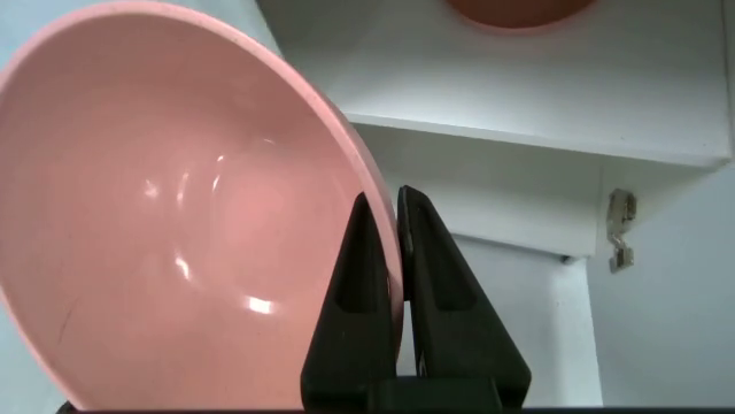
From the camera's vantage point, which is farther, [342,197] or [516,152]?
[516,152]

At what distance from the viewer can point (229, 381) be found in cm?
15.1

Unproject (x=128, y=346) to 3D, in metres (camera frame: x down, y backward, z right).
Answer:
(0.053, -0.148, -0.093)

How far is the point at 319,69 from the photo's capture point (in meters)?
0.40

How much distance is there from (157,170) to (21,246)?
5.1 cm

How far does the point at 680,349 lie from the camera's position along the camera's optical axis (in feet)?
1.12

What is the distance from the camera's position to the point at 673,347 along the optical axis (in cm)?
35.0

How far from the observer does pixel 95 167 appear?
5.66 inches

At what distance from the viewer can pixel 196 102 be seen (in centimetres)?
14.0

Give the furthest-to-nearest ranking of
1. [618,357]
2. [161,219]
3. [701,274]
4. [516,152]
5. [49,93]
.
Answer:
[516,152] > [618,357] > [701,274] > [161,219] > [49,93]

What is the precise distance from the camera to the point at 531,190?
58.6cm

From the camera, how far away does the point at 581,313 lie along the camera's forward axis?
2.078 ft

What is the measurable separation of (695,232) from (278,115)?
1.251 feet

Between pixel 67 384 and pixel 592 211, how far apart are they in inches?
24.26

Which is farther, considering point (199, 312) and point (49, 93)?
point (199, 312)

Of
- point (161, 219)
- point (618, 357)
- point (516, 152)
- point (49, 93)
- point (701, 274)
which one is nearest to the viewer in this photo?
point (49, 93)

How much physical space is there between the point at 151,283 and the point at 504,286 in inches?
24.53

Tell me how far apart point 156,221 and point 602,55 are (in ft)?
1.28

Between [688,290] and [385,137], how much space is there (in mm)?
464

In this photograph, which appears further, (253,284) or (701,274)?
(701,274)

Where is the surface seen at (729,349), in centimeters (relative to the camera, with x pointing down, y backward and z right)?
(10.3, -28.5, 28.0)

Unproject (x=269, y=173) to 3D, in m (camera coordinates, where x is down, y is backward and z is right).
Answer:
(-0.017, -0.160, -0.040)

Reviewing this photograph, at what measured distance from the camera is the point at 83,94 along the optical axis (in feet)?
0.40
